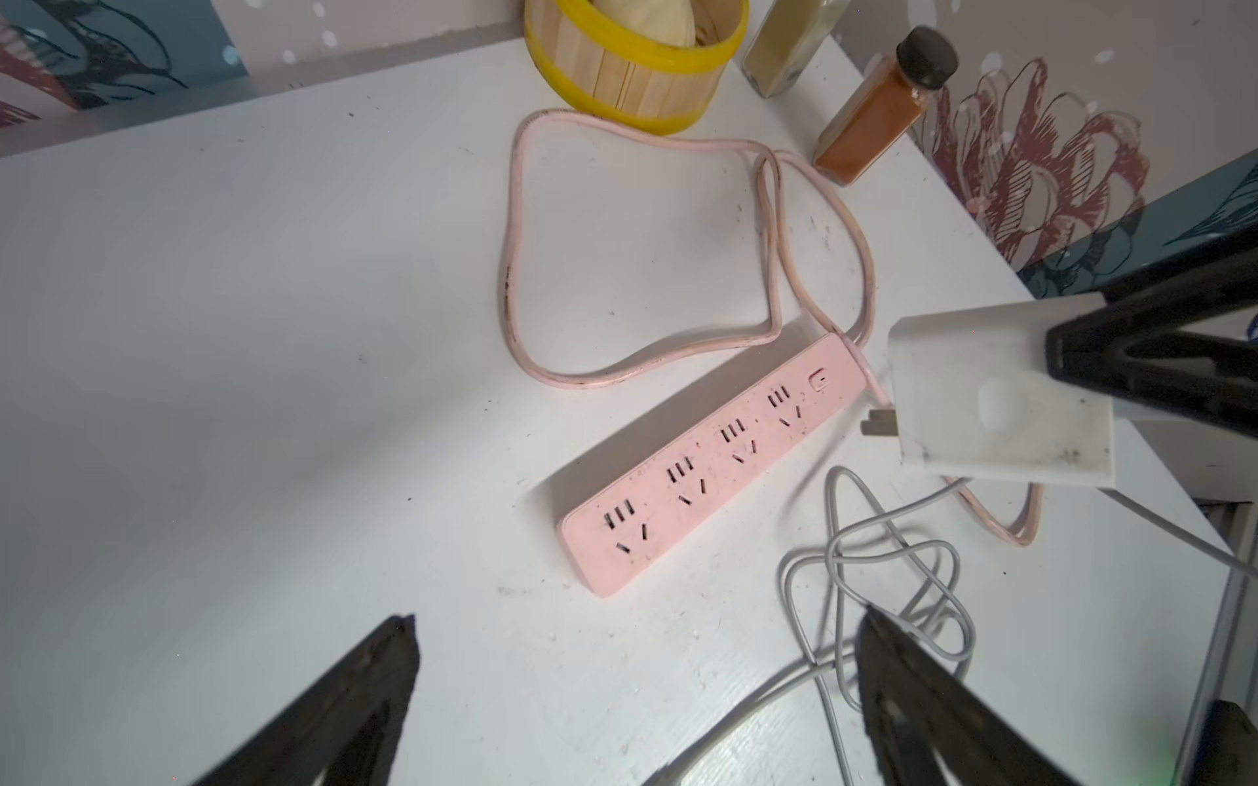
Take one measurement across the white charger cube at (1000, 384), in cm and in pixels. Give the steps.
Real size ≈ 5.3 cm
Edge pixels: (995, 307), (1008, 479)
Apparent size = √((1008 − 995)² + (479 − 307)²) = 172 px
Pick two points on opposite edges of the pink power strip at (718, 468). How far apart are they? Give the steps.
Real size ≈ 4.3 cm
Edge pixels: (689, 430), (737, 493)
Apparent size = √((737 − 689)² + (493 − 430)²) = 79 px
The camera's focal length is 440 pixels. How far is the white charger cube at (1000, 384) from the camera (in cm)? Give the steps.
Distance from the camera = focal length × real size ÷ apparent size = 440 × 5.3 ÷ 172 = 13.6 cm
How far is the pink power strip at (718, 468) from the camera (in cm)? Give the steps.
Distance from the camera = focal length × real size ÷ apparent size = 440 × 4.3 ÷ 79 = 23.9 cm
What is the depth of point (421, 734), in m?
0.202
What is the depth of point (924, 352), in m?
0.155
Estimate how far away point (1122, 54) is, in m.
0.383
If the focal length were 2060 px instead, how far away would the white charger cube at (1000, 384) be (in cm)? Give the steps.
Distance from the camera = focal length × real size ÷ apparent size = 2060 × 5.3 ÷ 172 = 63.5 cm
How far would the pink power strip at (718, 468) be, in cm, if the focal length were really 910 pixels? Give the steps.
Distance from the camera = focal length × real size ÷ apparent size = 910 × 4.3 ÷ 79 = 49.5 cm
